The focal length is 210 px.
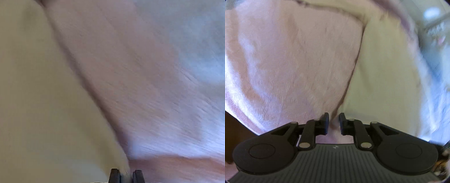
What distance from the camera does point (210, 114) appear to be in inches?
6.28

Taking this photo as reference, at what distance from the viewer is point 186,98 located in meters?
0.172

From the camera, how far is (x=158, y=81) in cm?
19.6

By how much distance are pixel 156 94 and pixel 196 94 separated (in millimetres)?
38

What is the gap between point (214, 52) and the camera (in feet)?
0.566

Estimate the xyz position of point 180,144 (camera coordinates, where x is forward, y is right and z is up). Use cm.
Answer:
(16.7, 5.6, -4.3)

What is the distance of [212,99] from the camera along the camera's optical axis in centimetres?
16.1

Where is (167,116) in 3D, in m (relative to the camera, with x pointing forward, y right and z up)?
(0.177, 0.047, -0.021)

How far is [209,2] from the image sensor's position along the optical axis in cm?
18.8

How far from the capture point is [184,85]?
17.5 centimetres

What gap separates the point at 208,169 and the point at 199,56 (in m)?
0.098

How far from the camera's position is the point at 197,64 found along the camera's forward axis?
0.174 meters

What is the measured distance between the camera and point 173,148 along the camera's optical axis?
170 mm

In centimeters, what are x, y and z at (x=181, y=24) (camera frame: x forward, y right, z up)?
(20.1, 6.8, 6.9)
